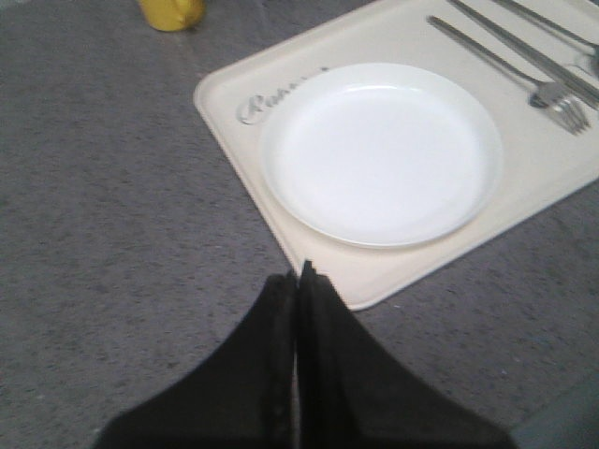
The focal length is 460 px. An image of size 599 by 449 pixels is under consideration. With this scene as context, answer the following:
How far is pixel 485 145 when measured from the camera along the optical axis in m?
0.36

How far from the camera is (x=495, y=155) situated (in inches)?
13.76

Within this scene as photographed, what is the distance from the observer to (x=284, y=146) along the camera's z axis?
39.0 cm

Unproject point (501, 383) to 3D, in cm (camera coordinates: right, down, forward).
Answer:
(11.9, 10.7, 27.4)

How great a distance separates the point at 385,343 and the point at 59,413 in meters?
0.21

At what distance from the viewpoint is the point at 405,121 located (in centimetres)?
39.4

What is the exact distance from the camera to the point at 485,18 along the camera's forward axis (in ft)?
1.50

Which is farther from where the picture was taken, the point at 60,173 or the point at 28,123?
the point at 28,123

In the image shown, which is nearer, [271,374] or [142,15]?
[271,374]

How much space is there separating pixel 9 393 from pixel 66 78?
1.039 ft

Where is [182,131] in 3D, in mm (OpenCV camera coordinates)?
(-108, -66, 422)

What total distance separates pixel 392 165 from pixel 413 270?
0.306 ft

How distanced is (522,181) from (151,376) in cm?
29.9

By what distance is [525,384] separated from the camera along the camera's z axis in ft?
0.89

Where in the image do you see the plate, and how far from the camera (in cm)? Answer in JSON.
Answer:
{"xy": [383, 151], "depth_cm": 37.9}

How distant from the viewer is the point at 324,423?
0.07 m

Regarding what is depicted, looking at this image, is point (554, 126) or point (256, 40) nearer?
point (554, 126)

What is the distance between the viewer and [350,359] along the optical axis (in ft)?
0.26
